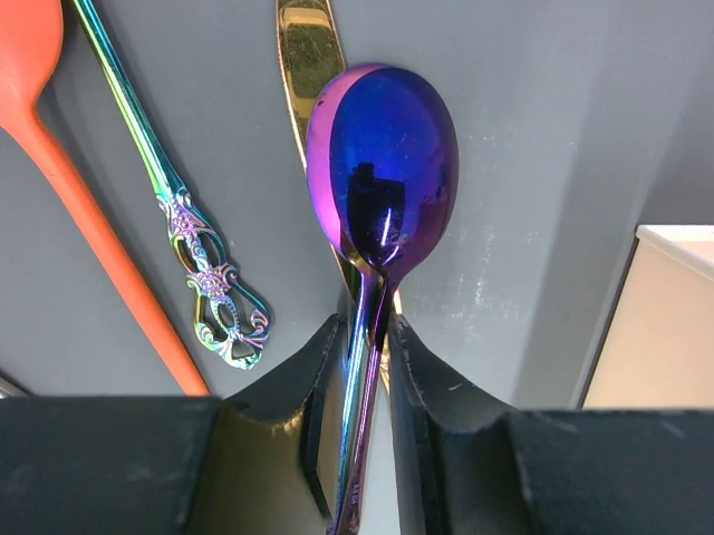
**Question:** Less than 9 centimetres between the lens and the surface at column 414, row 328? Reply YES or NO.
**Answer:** NO

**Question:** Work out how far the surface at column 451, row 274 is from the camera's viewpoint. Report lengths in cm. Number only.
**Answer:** 14.7

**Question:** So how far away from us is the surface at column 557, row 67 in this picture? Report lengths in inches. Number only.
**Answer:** 4.7

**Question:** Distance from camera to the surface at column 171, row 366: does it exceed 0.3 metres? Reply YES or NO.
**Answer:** NO

